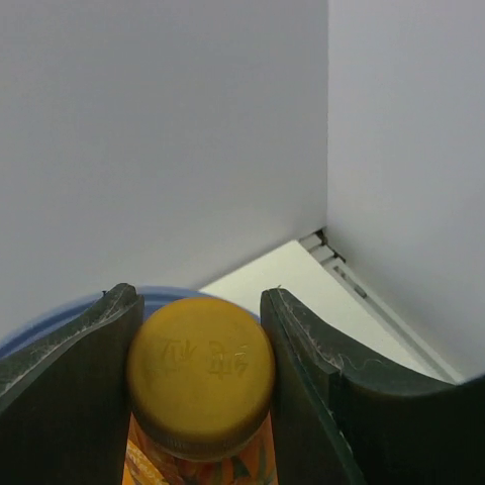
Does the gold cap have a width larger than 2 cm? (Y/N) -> Y
